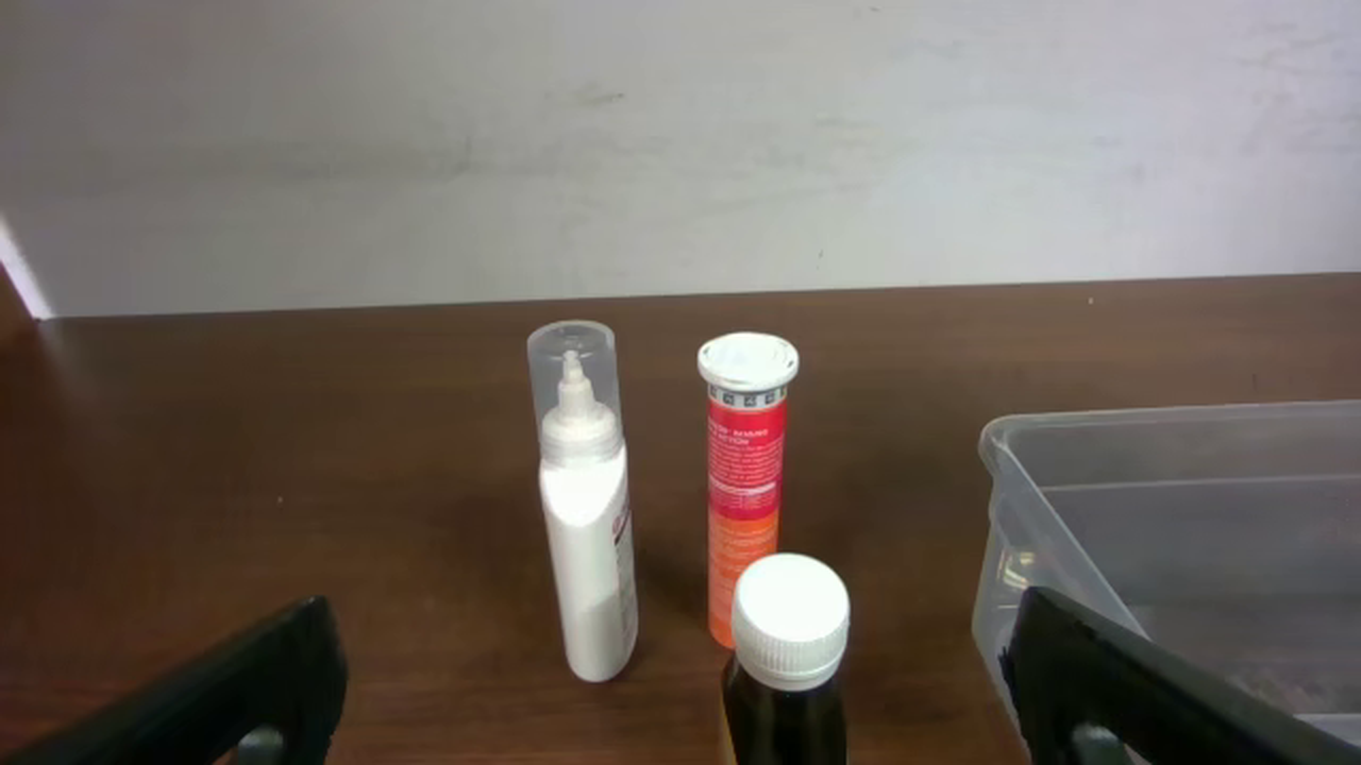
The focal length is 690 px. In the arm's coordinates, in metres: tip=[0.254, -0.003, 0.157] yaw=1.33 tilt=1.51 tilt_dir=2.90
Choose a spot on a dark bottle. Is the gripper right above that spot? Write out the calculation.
Dark bottle: at (792, 604)
Where the gripper would land: below the picture
Error right in the picture ≈ 0.027 m
Error up in the picture ≈ 0.059 m
Picture right, in the arm's axes = (cos(yaw), sin(yaw)) = (cos(1.33), sin(1.33)) = (0.238, 0.971)
Picture up, in the arm's axes = (-sin(yaw), cos(yaw)) = (-0.971, 0.238)
Move = error right × picture right + error up × picture up = 0.027 × (0.238, 0.971) + 0.059 × (-0.971, 0.238) = (-0.051, 0.040) m
New position = tip + move = (0.254, -0.003) + (-0.051, 0.040) = (0.203, 0.037) m
Distance to move = √((-0.051)² + 0.040²) = 0.065 m
Lined up (within 0.02 m)? 0.065 ≥ 0.02, so no
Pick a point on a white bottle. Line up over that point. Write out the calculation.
White bottle: at (583, 468)
Where the gripper would land: below the picture
Error right in the picture ≈ -0.036 m
Error up in the picture ≈ 0.131 m
Picture right, in the arm's axes = (cos(yaw), sin(yaw)) = (cos(1.33), sin(1.33)) = (0.238, 0.971)
Picture up, in the arm's axes = (-sin(yaw), cos(yaw)) = (-0.971, 0.238)
Move = error right × picture right + error up × picture up = -0.036 × (0.238, 0.971) + 0.131 × (-0.971, 0.238) = (-0.136, -0.004) m
New position = tip + move = (0.254, -0.003) + (-0.136, -0.004) = (0.118, -0.007) m
Distance to move = √((-0.136)² + (-0.004)²) = 0.136 m
Lined up before moving (within 0.02 m)? 0.136 ≥ 0.02, so no
